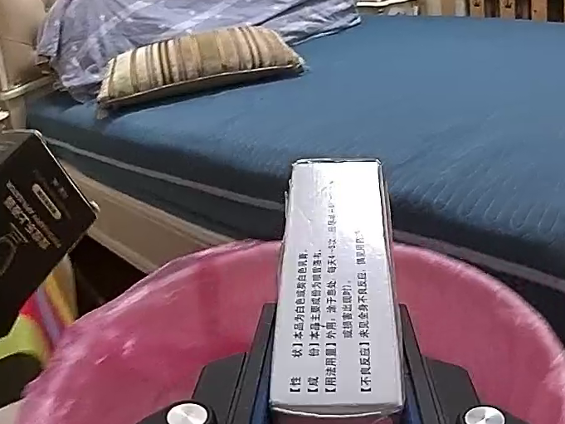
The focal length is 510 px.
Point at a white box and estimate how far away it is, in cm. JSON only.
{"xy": [334, 395], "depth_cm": 8.7}
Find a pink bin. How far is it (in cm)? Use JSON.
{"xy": [131, 358], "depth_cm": 25.0}
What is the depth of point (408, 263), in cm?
28.4
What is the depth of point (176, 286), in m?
0.282
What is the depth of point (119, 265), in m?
1.602
